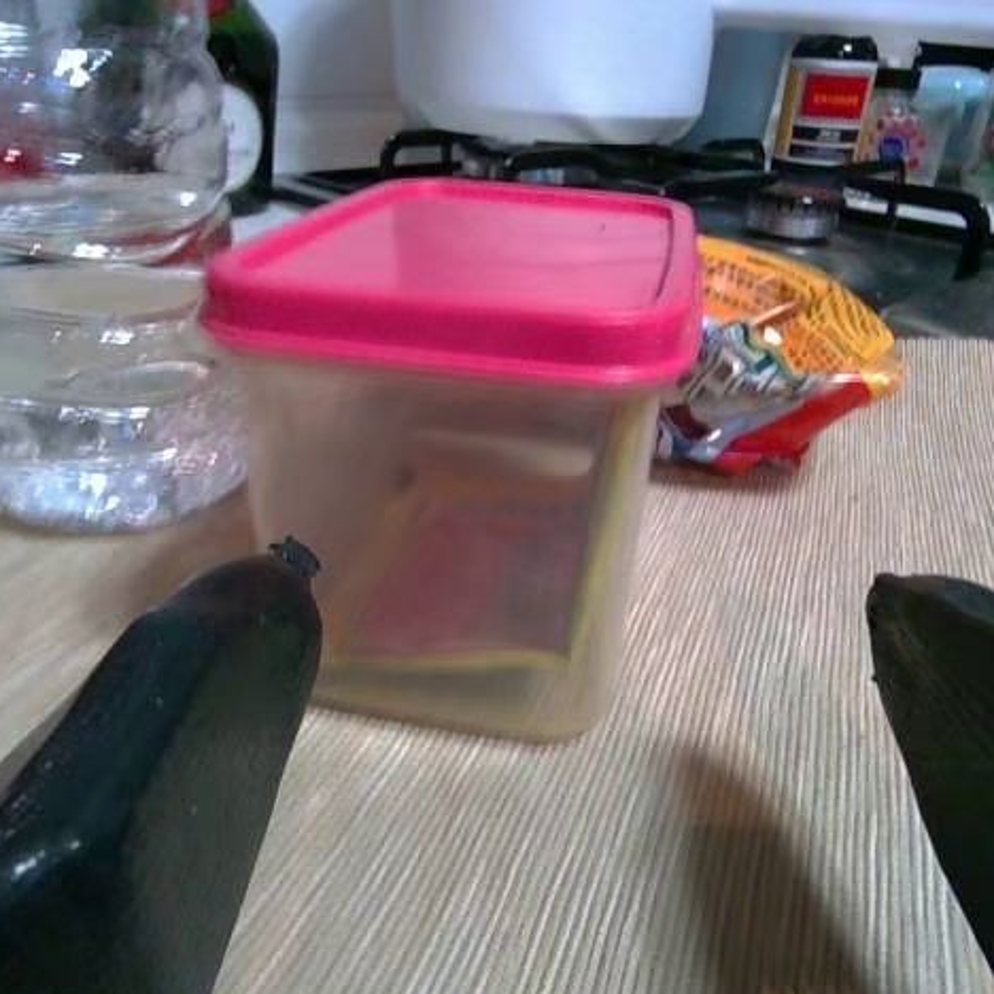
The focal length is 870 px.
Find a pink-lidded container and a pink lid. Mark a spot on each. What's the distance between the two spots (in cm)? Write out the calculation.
Pink-lidded container: pixel (457, 349), depth ≈ 10.5 cm
Pink lid: pixel (597, 309), depth ≈ 10.2 cm
Difference across the image ≈ 1.7 cm
Depth difference = 10.5 − 10.2 = 0.3 cm
Total distance = √(difference across the image² + depth difference²) = √(1.7² + 0.3²) = 1.7 cm
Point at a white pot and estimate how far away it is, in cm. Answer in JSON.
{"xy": [612, 73], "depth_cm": 45.0}
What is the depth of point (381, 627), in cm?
12.8
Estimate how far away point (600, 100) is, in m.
0.454
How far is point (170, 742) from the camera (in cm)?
6.2
